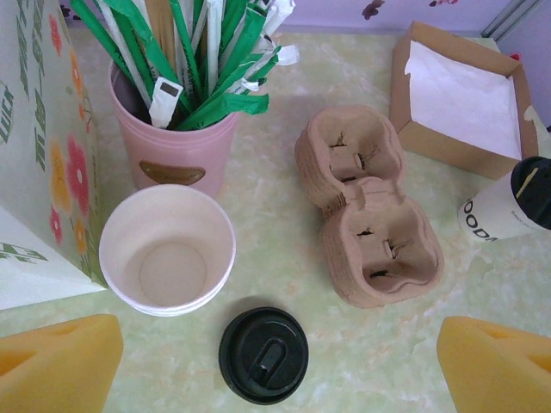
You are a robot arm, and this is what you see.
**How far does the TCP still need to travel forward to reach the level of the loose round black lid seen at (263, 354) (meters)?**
0.140 meters

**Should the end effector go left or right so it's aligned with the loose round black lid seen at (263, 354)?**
left

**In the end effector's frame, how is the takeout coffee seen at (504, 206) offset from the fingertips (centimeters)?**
right by 26.4 centimeters / down by 12.2 centimeters / forward by 28.2 centimeters

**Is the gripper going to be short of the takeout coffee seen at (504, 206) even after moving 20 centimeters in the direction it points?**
yes

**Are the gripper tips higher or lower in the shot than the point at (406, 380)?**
higher

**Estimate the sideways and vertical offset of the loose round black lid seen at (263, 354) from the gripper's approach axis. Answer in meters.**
left by 0.016 meters / down by 0.203 meters

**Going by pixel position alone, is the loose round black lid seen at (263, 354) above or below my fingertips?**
below

